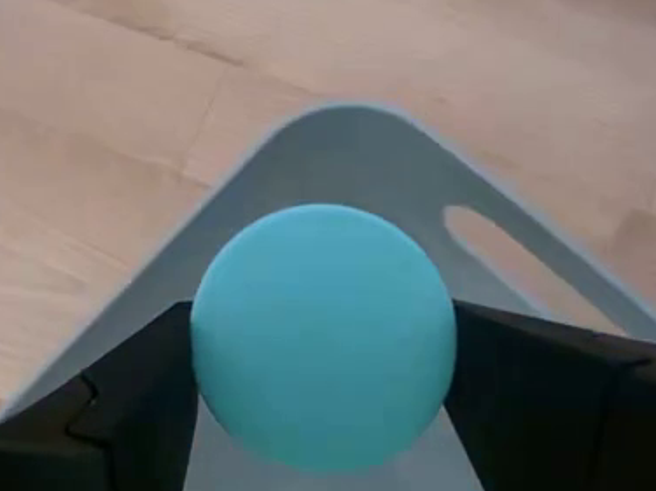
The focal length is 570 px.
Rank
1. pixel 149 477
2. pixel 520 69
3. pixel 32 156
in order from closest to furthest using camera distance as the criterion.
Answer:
1. pixel 149 477
2. pixel 32 156
3. pixel 520 69

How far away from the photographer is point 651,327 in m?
0.201

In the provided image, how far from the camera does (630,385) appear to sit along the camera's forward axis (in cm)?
6.3

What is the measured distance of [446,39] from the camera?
0.212 m

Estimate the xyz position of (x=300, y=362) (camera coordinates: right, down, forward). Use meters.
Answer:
(-0.004, 0.018, 0.087)

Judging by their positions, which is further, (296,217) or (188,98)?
(188,98)

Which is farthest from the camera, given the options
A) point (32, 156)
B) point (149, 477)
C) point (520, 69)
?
point (520, 69)

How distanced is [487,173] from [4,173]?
16.8 centimetres

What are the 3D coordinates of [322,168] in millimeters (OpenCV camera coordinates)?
(-2, -27, 198)

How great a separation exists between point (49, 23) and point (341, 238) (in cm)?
17.1

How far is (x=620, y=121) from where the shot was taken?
0.214m

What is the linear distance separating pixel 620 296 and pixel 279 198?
11.9cm

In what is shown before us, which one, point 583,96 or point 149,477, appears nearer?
point 149,477

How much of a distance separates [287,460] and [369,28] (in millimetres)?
168

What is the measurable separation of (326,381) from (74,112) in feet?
0.509

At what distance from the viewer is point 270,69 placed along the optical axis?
0.204 metres

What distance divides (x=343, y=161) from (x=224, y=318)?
121mm

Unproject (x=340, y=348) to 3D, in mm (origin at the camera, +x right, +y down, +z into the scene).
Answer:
(2, 16, 87)

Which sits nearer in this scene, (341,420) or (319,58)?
(341,420)

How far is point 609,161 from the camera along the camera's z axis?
211 millimetres

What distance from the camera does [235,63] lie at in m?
0.203

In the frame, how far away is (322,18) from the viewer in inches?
8.22

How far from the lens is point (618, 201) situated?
20.8cm
